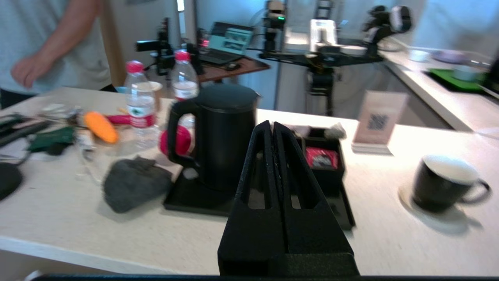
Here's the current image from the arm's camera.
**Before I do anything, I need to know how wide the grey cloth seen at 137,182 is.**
4.6 inches

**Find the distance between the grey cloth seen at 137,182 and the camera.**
18.3 inches

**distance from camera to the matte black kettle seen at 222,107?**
17.0 inches

